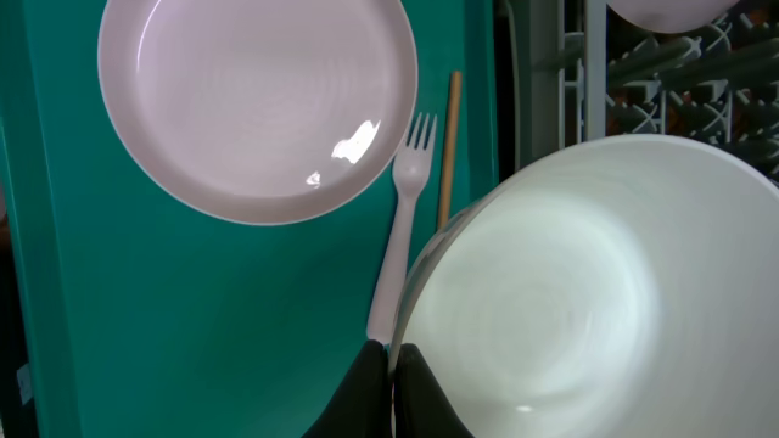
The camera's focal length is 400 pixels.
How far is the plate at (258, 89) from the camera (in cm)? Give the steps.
Actual span ≈ 17.9 cm
Edges: (108, 111), (412, 111)
Apparent span = 412 − 108 = 304 px
Depth = focal length × actual span / apparent span = 400 × 17.9 / 304 = 23.6 cm
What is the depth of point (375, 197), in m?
0.270
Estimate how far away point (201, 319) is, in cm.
26.5
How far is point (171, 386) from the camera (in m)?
0.267
